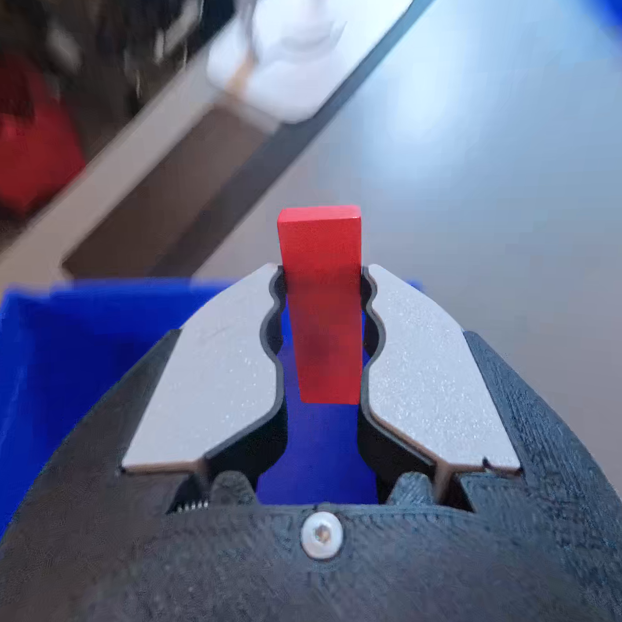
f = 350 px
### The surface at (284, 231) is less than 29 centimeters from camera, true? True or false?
True.

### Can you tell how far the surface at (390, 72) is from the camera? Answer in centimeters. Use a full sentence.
The distance between the lens and the surface at (390, 72) is 36.9 centimeters.

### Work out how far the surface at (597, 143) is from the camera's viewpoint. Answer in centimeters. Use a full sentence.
The z-distance from the camera to the surface at (597, 143) is 30.8 centimeters.

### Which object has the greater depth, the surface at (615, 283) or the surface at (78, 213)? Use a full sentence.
Seen from the camera, of the surface at (615, 283) and the surface at (78, 213) the further one is the surface at (78, 213).

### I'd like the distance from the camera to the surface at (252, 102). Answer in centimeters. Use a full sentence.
The surface at (252, 102) appears at a camera distance of 39.1 centimeters.

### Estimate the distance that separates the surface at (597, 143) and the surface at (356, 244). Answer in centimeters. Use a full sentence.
The estimated distance from the surface at (356, 244) to the surface at (597, 143) is 33.6 centimeters.

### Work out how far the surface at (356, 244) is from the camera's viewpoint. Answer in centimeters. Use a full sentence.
Along the camera's viewing axis, the surface at (356, 244) is 12.4 centimeters out.

